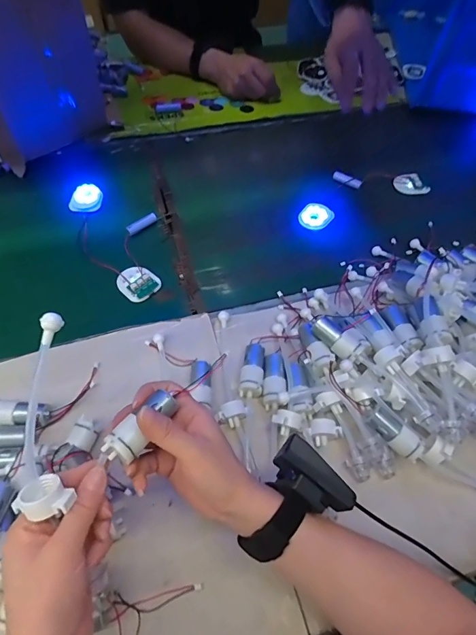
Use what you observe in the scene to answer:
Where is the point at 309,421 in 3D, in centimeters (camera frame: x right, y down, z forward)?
(7.7, 11.2, 43.3)

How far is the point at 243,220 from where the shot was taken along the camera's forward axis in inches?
25.43

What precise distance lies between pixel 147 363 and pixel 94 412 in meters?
0.082

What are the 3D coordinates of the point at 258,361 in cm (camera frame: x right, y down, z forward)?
(2.3, 5.1, 46.6)

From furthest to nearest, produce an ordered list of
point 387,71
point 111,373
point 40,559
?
point 387,71 > point 111,373 > point 40,559

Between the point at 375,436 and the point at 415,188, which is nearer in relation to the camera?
the point at 375,436

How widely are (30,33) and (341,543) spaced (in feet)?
2.406

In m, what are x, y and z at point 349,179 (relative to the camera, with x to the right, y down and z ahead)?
(0.190, -0.235, 0.679)

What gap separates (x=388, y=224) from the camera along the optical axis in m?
0.638

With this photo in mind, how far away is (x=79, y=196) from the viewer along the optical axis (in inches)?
25.14

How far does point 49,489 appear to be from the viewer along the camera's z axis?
275mm

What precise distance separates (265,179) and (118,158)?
0.863 ft

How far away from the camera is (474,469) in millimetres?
419

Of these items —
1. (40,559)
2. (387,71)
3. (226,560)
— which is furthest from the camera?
(387,71)

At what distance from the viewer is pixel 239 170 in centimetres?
69.4

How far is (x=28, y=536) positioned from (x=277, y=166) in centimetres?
62.8

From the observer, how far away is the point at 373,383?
444 mm

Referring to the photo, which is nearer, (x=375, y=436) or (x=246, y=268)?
(x=375, y=436)

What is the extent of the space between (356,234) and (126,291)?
0.356 metres

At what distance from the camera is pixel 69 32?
58.4 centimetres

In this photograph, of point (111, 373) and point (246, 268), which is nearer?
point (111, 373)

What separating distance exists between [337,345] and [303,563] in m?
0.210

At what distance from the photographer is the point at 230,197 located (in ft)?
2.195
